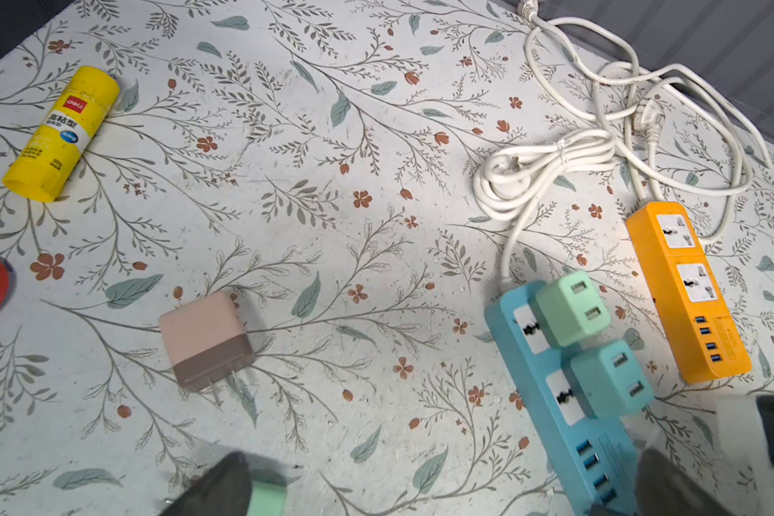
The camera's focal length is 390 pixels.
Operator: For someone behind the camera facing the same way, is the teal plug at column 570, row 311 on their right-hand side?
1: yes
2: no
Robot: 1
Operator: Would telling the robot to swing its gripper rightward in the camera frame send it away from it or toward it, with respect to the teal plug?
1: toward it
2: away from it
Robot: 1
